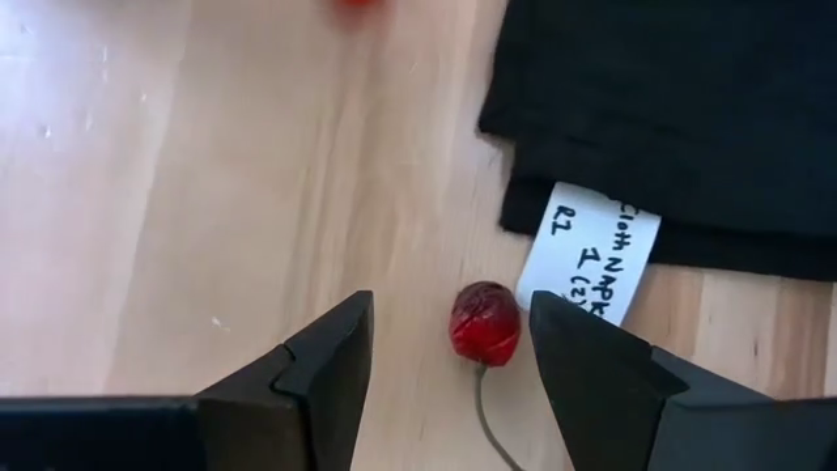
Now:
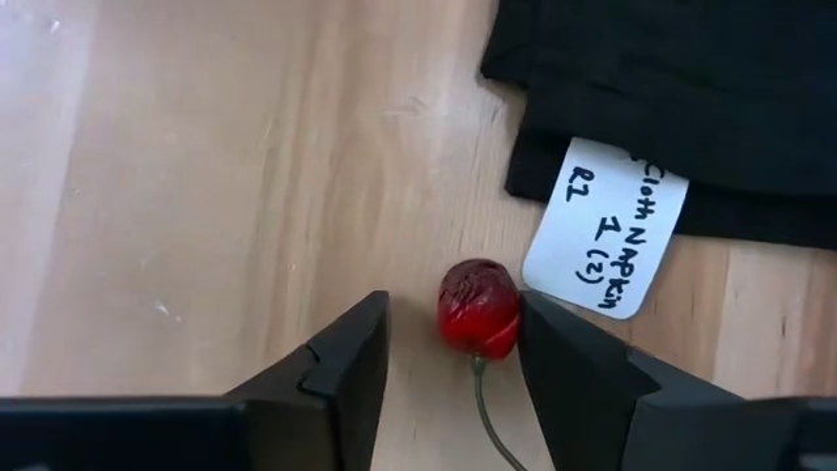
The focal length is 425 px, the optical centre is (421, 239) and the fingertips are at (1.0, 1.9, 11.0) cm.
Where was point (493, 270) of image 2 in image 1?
[498, 290]
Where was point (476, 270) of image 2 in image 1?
[484, 289]
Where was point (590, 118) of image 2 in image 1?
[571, 165]
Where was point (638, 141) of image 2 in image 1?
[614, 184]
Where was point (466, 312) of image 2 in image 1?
[473, 323]
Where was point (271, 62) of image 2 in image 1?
[306, 121]
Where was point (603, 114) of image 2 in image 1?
[583, 162]
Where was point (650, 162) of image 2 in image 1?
[625, 202]
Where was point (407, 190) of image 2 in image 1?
[417, 225]
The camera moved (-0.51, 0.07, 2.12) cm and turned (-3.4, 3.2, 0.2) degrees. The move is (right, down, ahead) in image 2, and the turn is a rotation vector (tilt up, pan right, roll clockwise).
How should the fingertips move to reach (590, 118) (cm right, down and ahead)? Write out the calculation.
Match in image 1: (571, 165)
Lens distortion: small
Without the rotation = (571, 165) rotated by (3.4, -3.2, -0.2) degrees = (546, 140)
Shift in x = 546 - 590 = -44 px
Pixels from centre = 546 - 421 = 125 px
Depth = (focal length * move right - pixels from centre * move ahead) / shift = (425 * (-0.51) - 125 * 2.12) / (-44) = (-216.75 - 265) / (-44) = -481.75 / (-44) = 10.9 cm
Right of the camera = (x - centre x) * depth / focal length = (590 - 421) * 10.9 / 425 = 4.3 cm
Down from the camera = (y - centre y) * depth / focal length = (118 - 239) * 10.9 / 425 = -3.1 cm
Offset = (right, down, depth) - fingertips = (4.3, -3.1, 10.9) - (1.0, 1.9, 11.0) = (3.3, -5.0, -0.1) cm
If I closed now, would that point be between the fingertips? no
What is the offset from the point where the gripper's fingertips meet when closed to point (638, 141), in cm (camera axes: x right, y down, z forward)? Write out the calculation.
Match in image 1: (614, 184)
Lens distortion: small
Without the rotation = (614, 184) rotated by (3.4, -3.2, -0.2) degrees = (587, 159)
Shift in x = 587 - 638 = -51 px
Pixels from centre = 587 - 421 = 166 px
Depth = (focal length * move right - pixels from centre * move ahead) / shift = (425 * (-0.51) - 166 * 2.12) / (-51) = (-216.75 - 351.92) / (-51) = -568.67 / (-51) = 11.2 cm
Right of the camera = (x - centre x) * depth / focal length = (638 - 421) * 11.2 / 425 = 5.7 cm
Down from the camera = (y - centre y) * depth / focal length = (141 - 239) * 11.2 / 425 = -2.6 cm
Offset = (right, down, depth) - fingertips = (5.7, -2.6, 11.2) - (1.0, 1.9, 11.0) = (4.7, -4.5, 0.2) cm
If I closed now, would that point be between the fingertips? no
